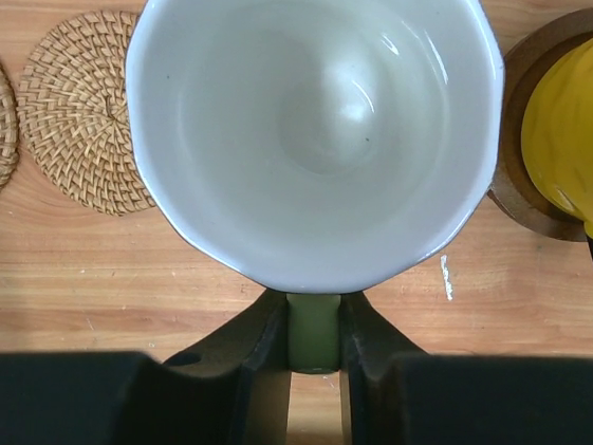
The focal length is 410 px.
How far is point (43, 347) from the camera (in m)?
0.24
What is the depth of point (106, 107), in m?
0.20
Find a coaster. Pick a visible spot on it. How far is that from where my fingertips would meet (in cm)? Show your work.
Where the fingertips would meet: at (317, 284), depth: about 14.9 cm
Coaster: at (71, 97), depth: about 20.3 cm
Forward = object depth - fingertip depth = 20.3 - 14.9 = 5.4 cm
Right of the fingertips: about -12.5 cm
Down from the fingertips: about -8.6 cm
Straight-line distance = sqrt(forward^2 + right^2 + down^2) = sqrt(5.4^2 + (-12.5)^2 + (-8.6)^2) = 16.1 cm
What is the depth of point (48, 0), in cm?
19.9
